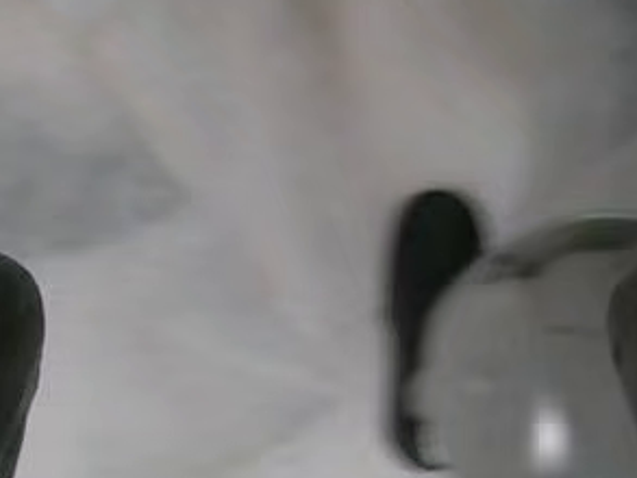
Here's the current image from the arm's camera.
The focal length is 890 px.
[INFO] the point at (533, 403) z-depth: 234 mm
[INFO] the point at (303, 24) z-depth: 587 mm
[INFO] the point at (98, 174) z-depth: 596 mm
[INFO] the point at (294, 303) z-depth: 599 mm
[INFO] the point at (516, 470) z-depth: 254 mm
